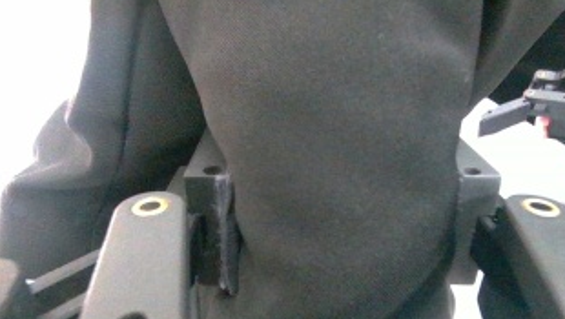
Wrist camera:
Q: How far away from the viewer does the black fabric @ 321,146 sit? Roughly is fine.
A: 76 millimetres
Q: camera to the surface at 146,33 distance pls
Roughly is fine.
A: 96 millimetres
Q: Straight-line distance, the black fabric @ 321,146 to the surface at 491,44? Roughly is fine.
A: 51 millimetres
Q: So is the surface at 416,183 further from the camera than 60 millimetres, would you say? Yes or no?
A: yes
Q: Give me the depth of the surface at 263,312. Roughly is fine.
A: 83 millimetres
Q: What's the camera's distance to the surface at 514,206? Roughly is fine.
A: 77 millimetres
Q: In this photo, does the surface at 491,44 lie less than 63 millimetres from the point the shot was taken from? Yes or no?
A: no
